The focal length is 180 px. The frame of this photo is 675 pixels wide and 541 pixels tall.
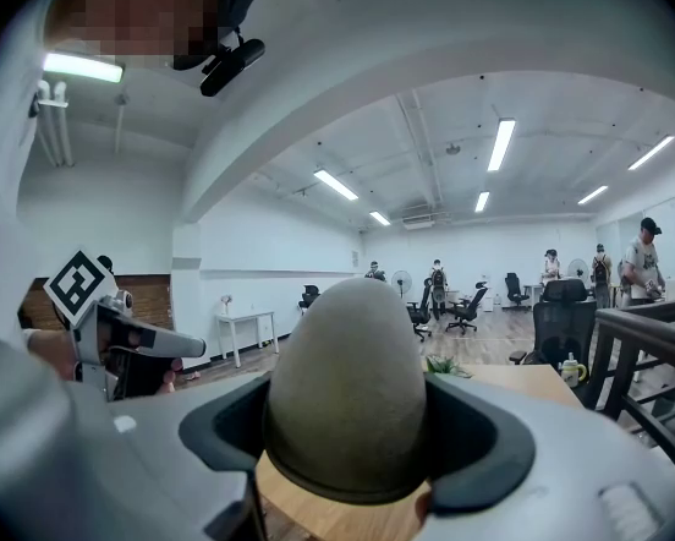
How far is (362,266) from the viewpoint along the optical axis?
6.644 meters

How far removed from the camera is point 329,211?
16.147 ft

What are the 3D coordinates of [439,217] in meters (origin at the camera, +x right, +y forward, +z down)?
(3.021, 4.997, -1.627)

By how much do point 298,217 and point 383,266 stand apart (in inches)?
132.94

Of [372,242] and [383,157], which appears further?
[372,242]

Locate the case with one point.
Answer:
[346,378]

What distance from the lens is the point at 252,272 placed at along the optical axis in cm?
327.8

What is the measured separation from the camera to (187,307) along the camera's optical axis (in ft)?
7.184

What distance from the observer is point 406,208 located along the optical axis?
539.5 cm

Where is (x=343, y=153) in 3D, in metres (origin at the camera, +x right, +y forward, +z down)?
(0.076, 2.953, -2.032)

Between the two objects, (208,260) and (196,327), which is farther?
(208,260)

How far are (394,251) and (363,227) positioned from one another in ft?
4.353

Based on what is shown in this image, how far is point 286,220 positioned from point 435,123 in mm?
3340

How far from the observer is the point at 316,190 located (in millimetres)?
4011

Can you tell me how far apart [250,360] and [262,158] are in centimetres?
276.4

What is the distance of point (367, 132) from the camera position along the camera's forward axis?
2501 mm

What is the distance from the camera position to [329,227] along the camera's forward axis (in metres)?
5.161

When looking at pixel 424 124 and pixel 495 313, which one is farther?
pixel 495 313
